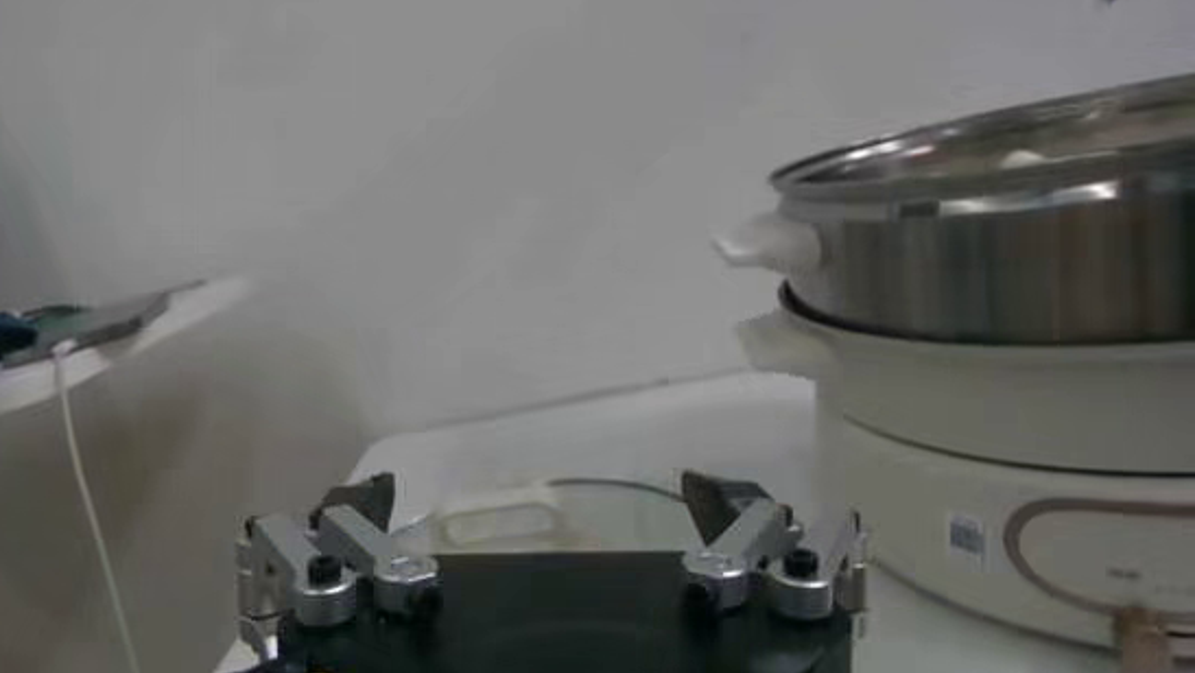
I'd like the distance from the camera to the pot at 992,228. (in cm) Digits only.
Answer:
27.7
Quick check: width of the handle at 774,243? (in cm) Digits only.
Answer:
5.2
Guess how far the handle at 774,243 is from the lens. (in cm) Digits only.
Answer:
37.2
